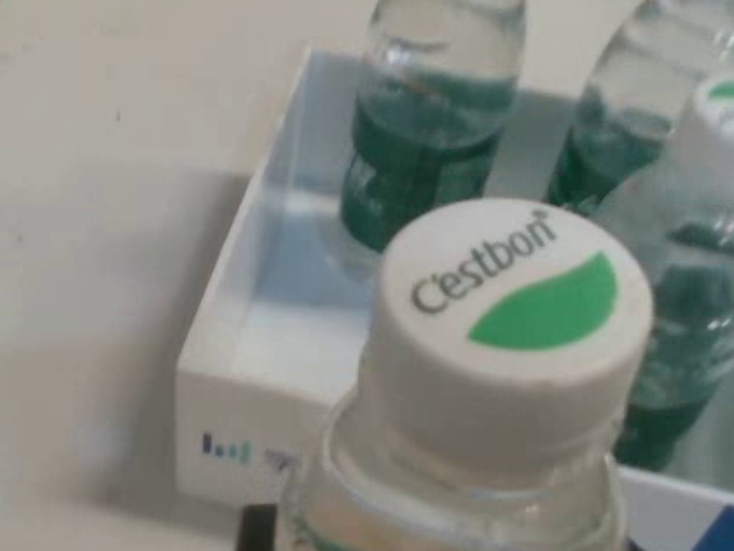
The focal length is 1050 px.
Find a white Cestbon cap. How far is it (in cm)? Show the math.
Position in the image: (720, 144)
Edges: (720, 77), (720, 191)
Size in the image = 191 - 77 = 114 px
True size ≈ 3.1 cm
Depth = focal length * true size / size in the image = 1050 * 3.1 / 114 = 28.6 cm
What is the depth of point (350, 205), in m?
0.453
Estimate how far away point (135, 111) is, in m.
0.560
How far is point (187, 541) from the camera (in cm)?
39.8
